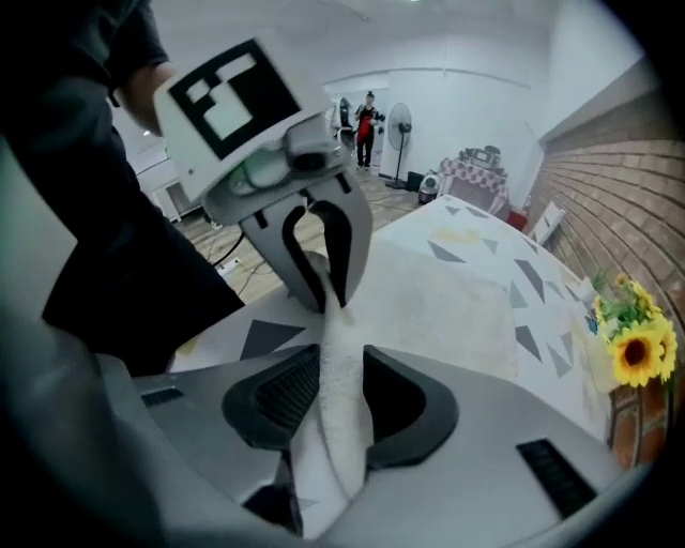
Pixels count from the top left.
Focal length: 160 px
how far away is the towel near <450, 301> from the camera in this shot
Approx. 18.5 centimeters
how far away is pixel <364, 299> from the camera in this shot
Approx. 18.7 centimeters
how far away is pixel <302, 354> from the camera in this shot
Approx. 8.6 centimeters
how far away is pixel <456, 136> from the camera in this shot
Approx. 173.5 centimeters
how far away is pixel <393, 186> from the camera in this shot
Approx. 273.0 centimeters
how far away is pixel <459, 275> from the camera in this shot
Approx. 21.7 centimeters
